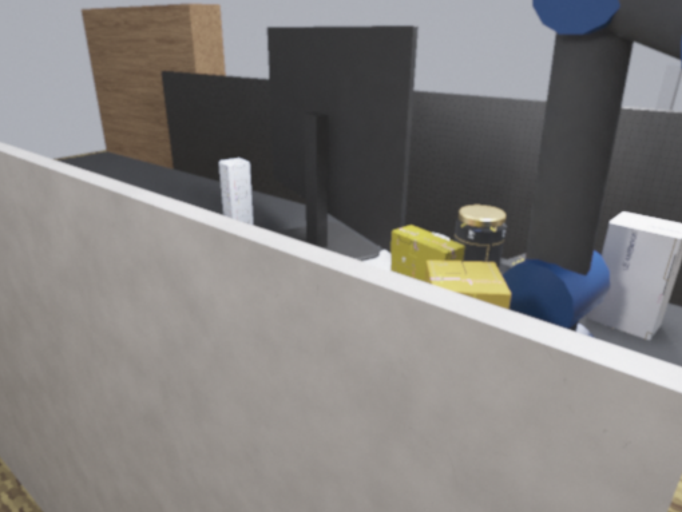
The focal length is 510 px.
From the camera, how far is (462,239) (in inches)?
34.68

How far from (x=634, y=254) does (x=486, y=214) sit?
0.224 metres

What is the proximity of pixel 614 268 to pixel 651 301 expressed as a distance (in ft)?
0.227

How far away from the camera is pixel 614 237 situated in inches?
31.02

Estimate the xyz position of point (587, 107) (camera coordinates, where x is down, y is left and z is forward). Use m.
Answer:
(-0.165, -0.275, 0.588)

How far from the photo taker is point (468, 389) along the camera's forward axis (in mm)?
290

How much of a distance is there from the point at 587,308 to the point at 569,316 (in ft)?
0.161

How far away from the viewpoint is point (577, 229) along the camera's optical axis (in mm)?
640

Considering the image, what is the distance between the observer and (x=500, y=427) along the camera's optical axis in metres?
0.284

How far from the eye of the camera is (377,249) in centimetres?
108.0

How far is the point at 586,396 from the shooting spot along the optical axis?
247 mm

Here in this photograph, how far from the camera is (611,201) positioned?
1.185m

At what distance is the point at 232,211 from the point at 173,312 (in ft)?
1.851

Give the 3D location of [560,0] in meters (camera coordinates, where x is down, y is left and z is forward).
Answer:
(-0.269, -0.232, 0.558)

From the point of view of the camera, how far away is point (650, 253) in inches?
29.96

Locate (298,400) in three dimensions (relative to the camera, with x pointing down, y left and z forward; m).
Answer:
(0.112, 0.033, 0.396)

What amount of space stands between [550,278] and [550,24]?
29.3 cm

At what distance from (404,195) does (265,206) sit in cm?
63.7
